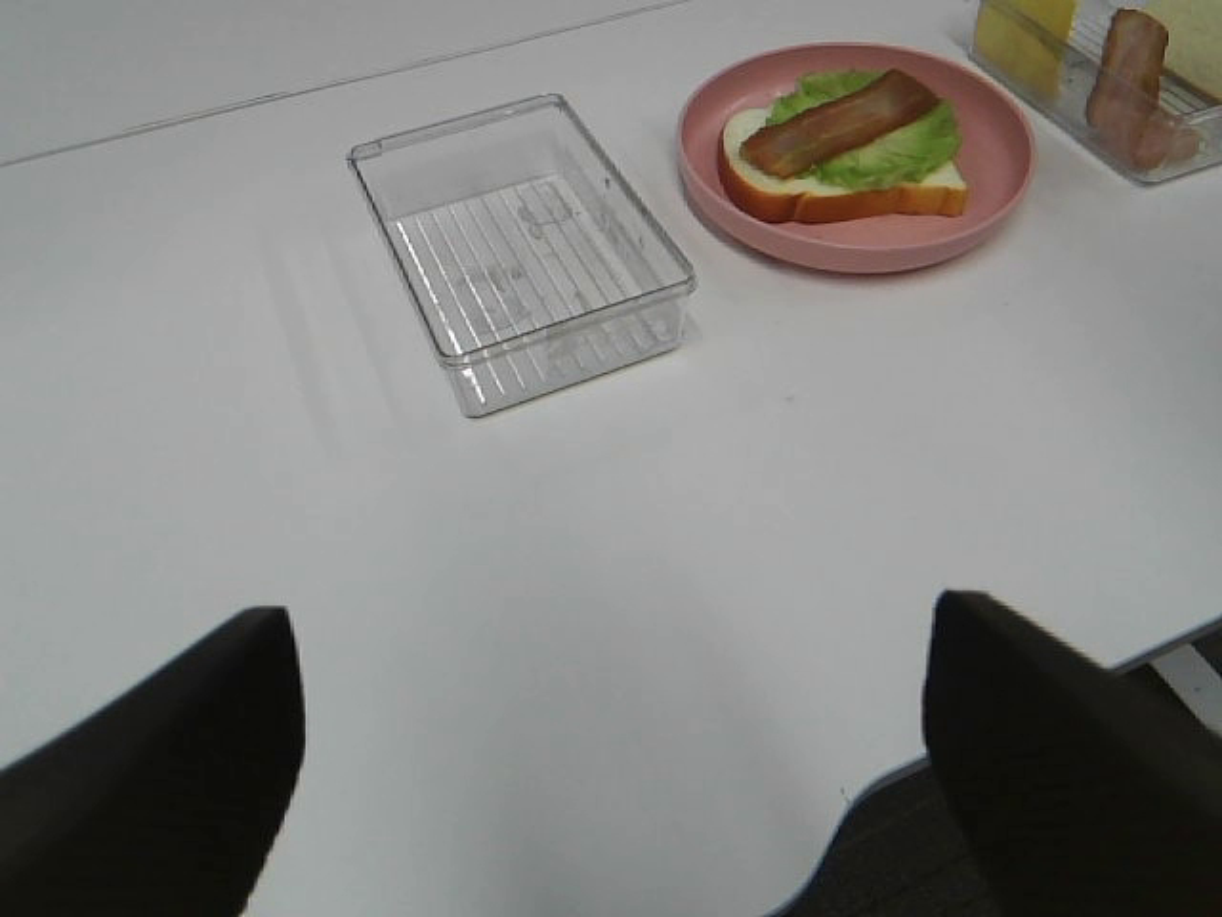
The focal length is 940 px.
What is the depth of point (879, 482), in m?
0.43
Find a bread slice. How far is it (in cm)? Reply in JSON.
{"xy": [770, 199], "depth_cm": 54.6}
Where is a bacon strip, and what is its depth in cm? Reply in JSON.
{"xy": [854, 119], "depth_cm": 56.3}
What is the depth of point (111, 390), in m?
0.49
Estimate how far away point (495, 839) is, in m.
0.34
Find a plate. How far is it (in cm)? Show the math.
Position in the image: (995, 161)
Opposite edges: (680, 158), (1033, 158)
Apparent size = 1033 − 680 = 353 px
Actual size ≈ 20.3 cm
Distance from the camera = focal length × actual size ÷ apparent size = 940 × 20.3 ÷ 353 = 54.1 cm
